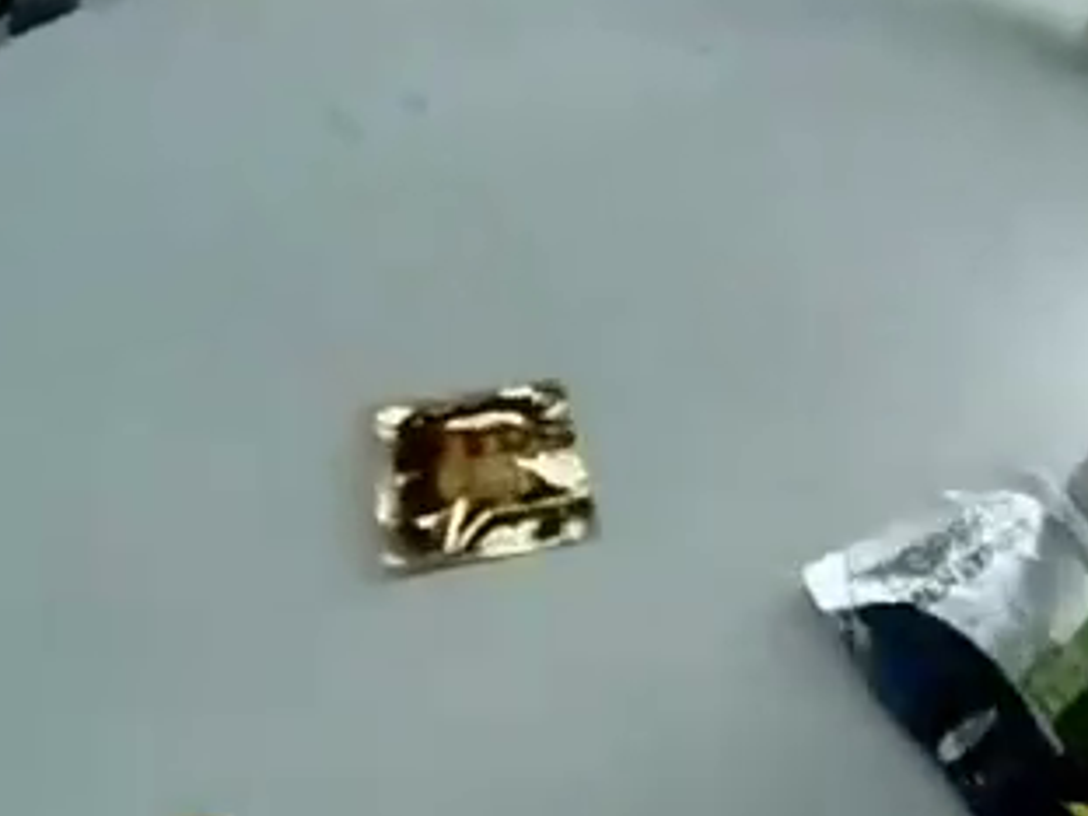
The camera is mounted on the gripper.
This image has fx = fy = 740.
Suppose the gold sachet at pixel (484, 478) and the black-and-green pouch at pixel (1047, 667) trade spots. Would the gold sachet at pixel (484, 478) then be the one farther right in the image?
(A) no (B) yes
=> B
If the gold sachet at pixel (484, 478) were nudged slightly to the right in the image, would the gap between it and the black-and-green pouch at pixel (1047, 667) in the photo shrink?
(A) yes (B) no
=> A
